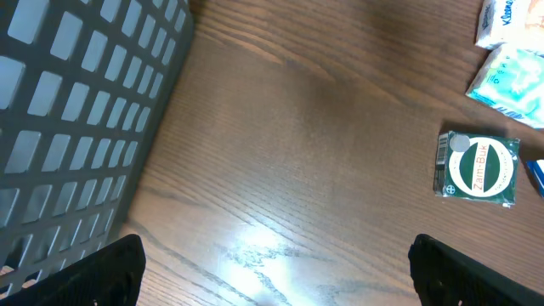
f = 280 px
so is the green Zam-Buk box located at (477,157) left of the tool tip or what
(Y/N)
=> N
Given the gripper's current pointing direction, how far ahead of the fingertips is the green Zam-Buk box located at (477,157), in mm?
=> 158 mm
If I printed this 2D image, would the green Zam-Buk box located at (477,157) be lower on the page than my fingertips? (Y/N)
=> N
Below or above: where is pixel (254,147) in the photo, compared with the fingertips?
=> Above
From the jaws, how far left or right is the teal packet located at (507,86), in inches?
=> Right by 8.5 in
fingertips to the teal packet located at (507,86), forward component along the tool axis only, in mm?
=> 184 mm
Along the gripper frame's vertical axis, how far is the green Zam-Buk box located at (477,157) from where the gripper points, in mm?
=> Down by 44 mm
